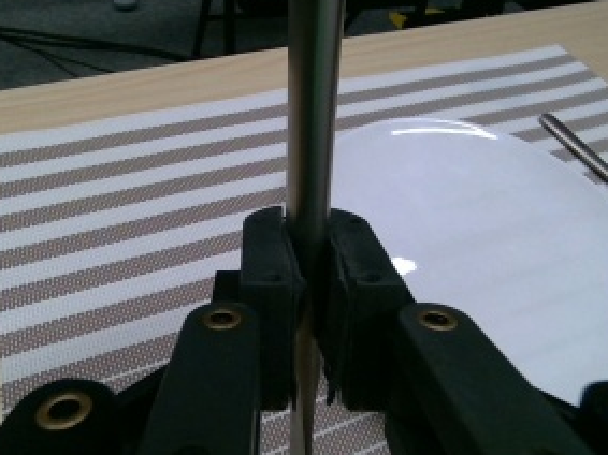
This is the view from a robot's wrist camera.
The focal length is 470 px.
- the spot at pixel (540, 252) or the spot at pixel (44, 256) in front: The spot at pixel (44, 256)
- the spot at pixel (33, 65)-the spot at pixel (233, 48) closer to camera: The spot at pixel (233, 48)
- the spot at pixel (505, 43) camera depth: 404 mm
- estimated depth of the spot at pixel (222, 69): 327 mm
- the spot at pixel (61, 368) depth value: 192 mm
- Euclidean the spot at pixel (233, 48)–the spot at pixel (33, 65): 679 mm
